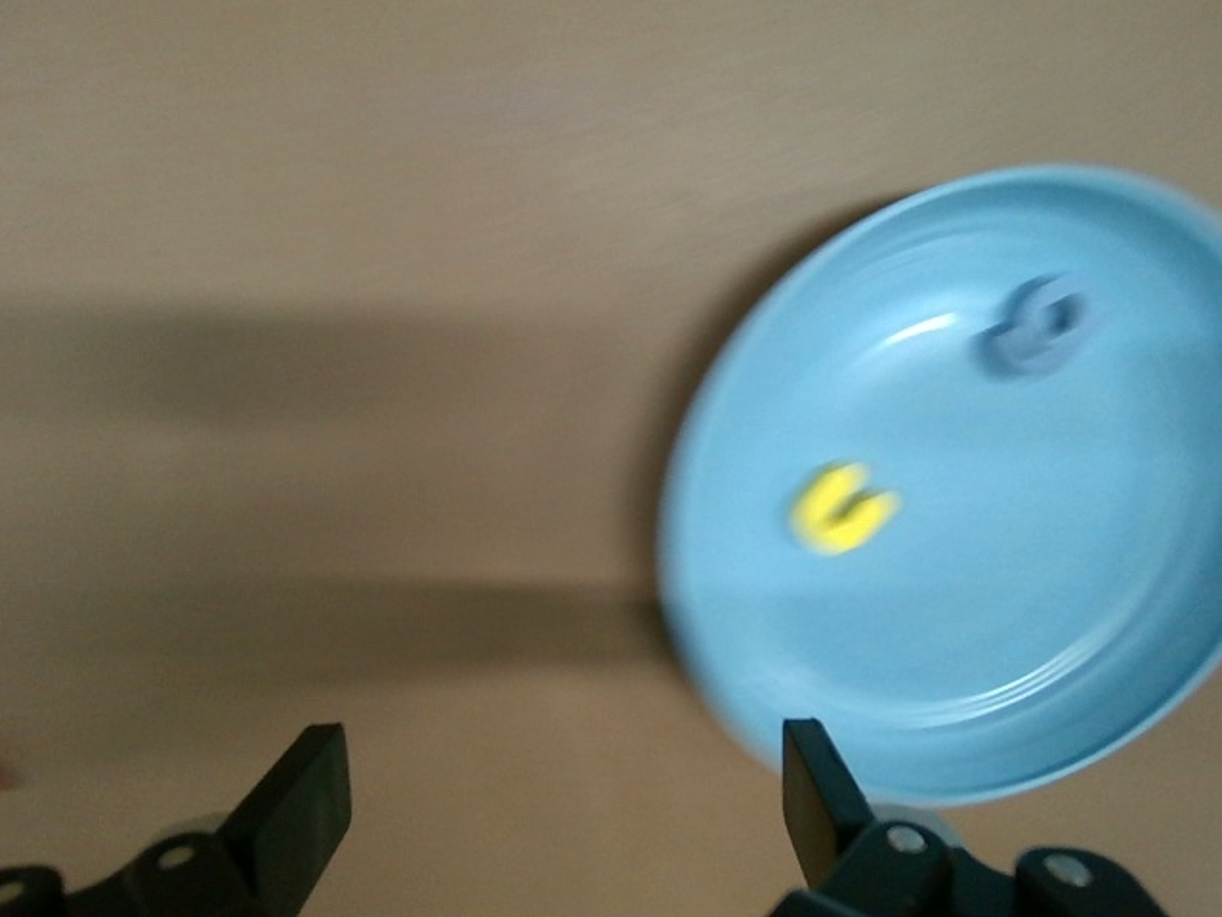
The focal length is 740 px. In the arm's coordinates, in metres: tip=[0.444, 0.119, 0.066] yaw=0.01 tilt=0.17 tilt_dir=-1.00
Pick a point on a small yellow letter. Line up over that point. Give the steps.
Small yellow letter: at (841, 511)
Going straight down, the gripper lands at: (556, 591)
Gap right in the picture ≈ 0.088 m
Gap up in the picture ≈ 0.025 m
Picture right, in the arm's axes = (cos(yaw), sin(yaw)) = (cos(0.01), sin(0.01)) = (1.000, 0.010)
Picture up, in the arm's axes = (-sin(yaw), cos(yaw)) = (-0.010, 1.000)
Move = gap right * picture right + gap up * picture up = 0.088 * (1.000, 0.010) + 0.025 * (-0.010, 1.000) = (0.088, 0.026) m
Target = tip + move = (0.444, 0.119) + (0.088, 0.026) = (0.532, 0.145) m
Length of the move = sqrt(0.088^2 + 0.026^2) = 0.092 m
Already lined up (within 0.02 m)? 0.092 >= 0.02, so no
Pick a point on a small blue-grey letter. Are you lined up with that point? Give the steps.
Small blue-grey letter: at (1033, 325)
Going straight down, the gripper lands at: (556, 591)
Gap right in the picture ≈ 0.143 m
Gap up in the picture ≈ 0.082 m
Picture right, in the arm's axes = (cos(yaw), sin(yaw)) = (cos(0.01), sin(0.01)) = (1.000, 0.010)
Picture up, in the arm's axes = (-sin(yaw), cos(yaw)) = (-0.010, 1.000)
Move = gap right * picture right + gap up * picture up = 0.143 * (1.000, 0.010) + 0.082 * (-0.010, 1.000) = (0.142, 0.083) m
Target = tip + move = (0.444, 0.119) + (0.142, 0.083) = (0.586, 0.202) m
Length of the move = sqrt(0.142^2 + 0.083^2) = 0.164 m
Lined up (within 0.02 m)? 0.164 >= 0.02, so no
